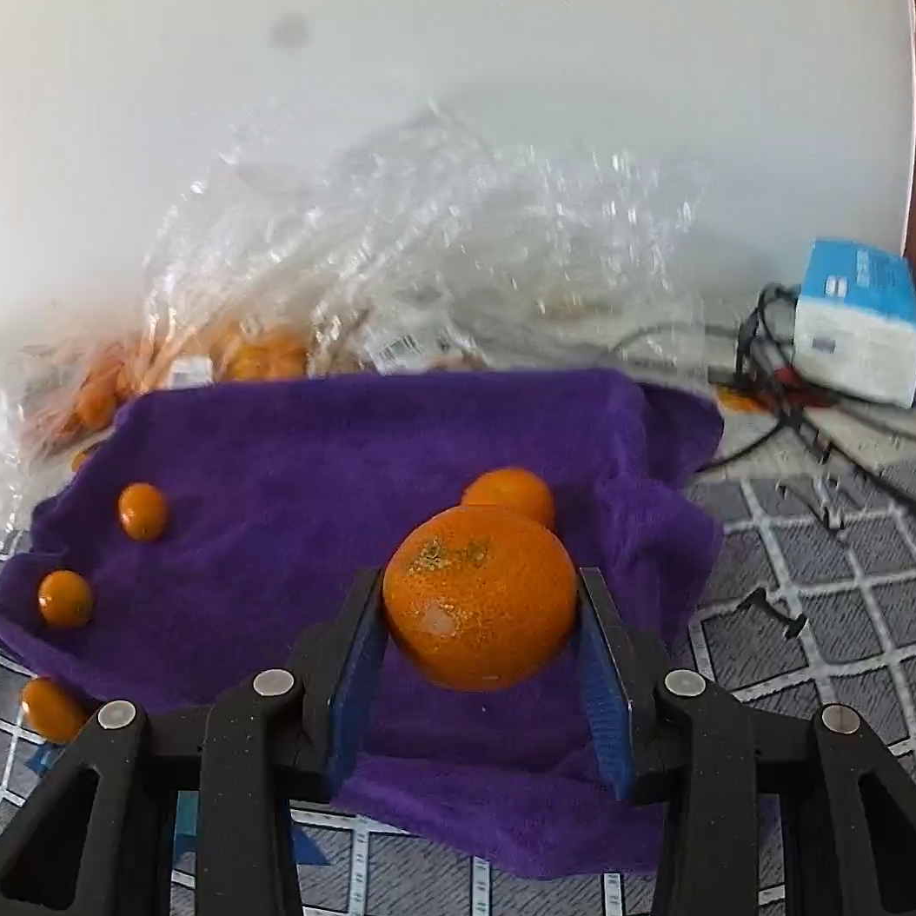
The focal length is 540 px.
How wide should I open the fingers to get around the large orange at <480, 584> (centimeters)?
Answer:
3.8cm
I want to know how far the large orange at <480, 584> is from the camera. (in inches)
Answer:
3.9in
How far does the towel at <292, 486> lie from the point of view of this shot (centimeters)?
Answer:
28.6cm
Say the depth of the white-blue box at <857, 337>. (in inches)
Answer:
10.2in
